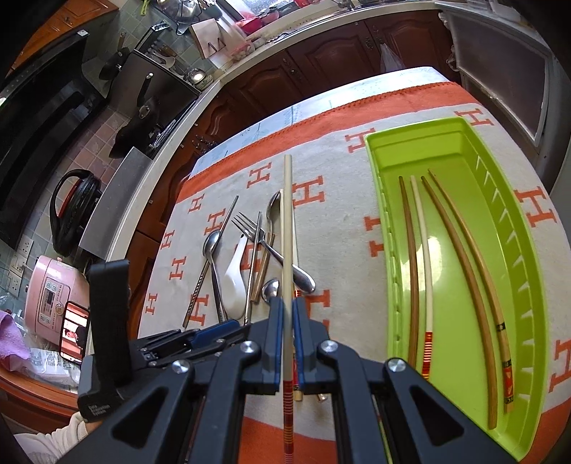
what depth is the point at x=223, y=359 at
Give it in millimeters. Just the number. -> 69
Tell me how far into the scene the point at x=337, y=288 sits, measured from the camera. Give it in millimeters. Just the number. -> 195
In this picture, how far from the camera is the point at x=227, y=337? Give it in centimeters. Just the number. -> 17.7
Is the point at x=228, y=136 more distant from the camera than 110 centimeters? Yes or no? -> no
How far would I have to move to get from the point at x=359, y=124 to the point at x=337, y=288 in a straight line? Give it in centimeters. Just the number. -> 24.1
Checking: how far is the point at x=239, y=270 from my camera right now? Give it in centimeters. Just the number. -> 25.7
